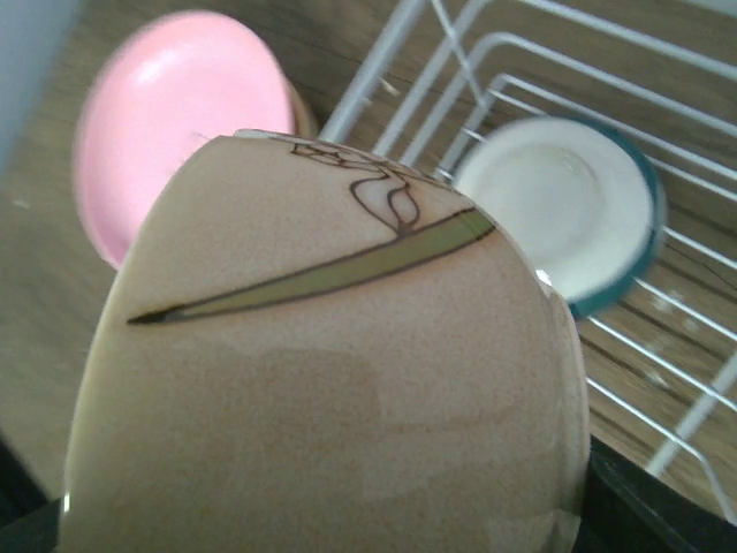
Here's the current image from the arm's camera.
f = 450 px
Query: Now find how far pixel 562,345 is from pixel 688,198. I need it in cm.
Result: 25.1 centimeters
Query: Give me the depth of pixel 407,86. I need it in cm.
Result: 32.8 centimeters
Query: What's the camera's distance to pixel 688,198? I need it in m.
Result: 0.255 meters
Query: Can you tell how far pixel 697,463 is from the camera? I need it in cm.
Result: 24.0 centimeters
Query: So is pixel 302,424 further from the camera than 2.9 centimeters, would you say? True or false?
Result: true
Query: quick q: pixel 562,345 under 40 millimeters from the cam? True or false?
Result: false
